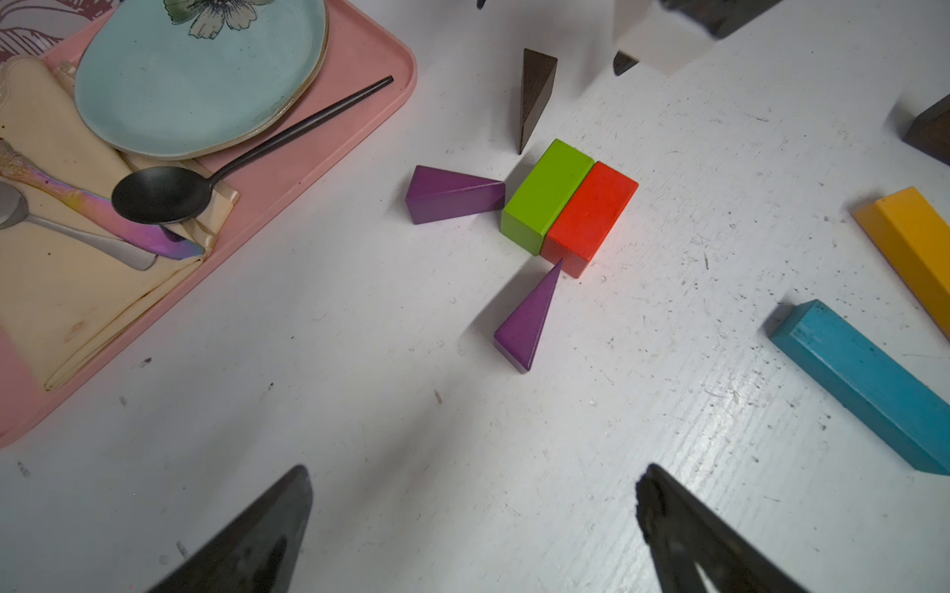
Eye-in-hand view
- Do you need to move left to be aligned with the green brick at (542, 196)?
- nope
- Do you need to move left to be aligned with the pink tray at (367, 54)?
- yep
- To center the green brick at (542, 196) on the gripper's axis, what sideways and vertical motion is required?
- right by 0.042 m, up by 0.044 m
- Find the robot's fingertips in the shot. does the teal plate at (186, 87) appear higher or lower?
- higher
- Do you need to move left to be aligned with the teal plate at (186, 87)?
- yep
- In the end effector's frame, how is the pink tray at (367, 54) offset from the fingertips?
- left by 0.088 m, up by 0.127 m, forward by 0.272 m
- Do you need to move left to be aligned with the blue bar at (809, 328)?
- nope
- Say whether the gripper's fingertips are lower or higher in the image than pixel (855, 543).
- higher
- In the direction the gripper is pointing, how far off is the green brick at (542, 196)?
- approximately 0.143 m
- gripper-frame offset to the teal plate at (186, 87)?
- left by 0.232 m, up by 0.103 m, forward by 0.248 m
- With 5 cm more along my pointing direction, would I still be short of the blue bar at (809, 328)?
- yep
